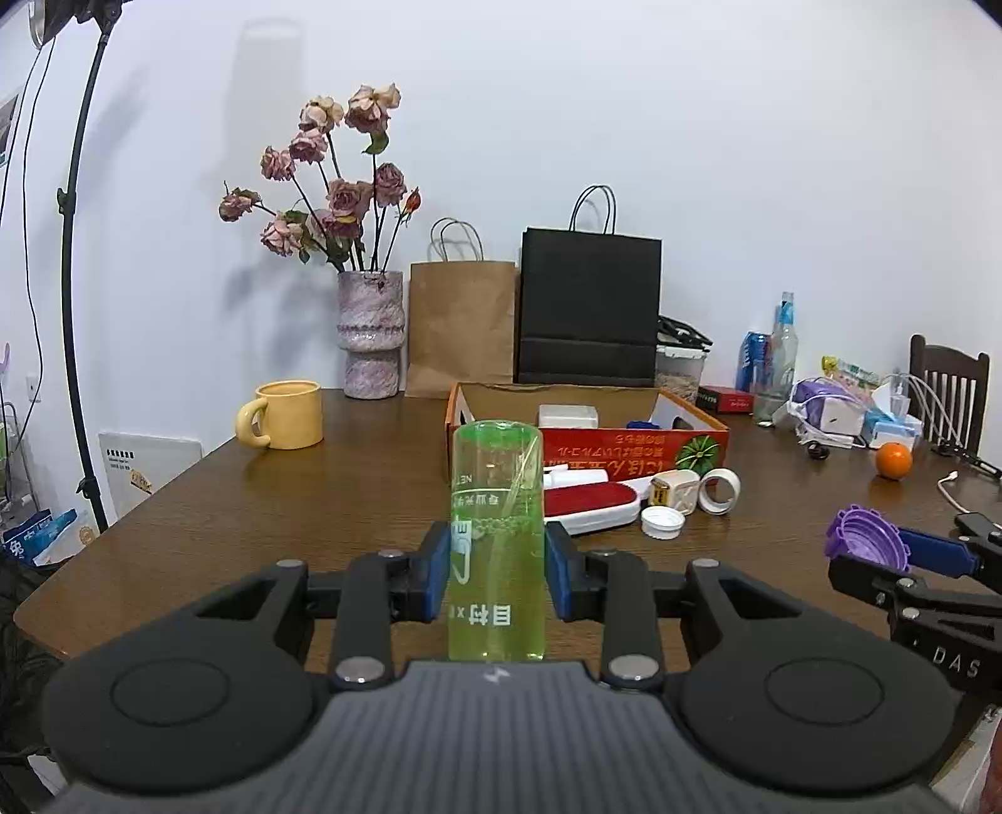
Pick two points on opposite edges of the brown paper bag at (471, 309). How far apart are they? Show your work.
Actual size ≈ 20.6 cm
Opposite edges: (409, 306), (515, 312)
Size in pixels = √((515 - 409)² + (312 - 306)²) = 106 px
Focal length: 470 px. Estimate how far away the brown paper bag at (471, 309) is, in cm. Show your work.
Depth = focal length · actual size / size in pixels = 470 · 20.6 / 106 = 91.3 cm
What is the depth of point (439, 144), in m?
0.820
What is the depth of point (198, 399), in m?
0.973
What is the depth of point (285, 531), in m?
0.391
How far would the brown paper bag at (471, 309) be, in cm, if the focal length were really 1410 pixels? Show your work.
Depth = focal length · actual size / size in pixels = 1410 · 20.6 / 106 = 274.0 cm
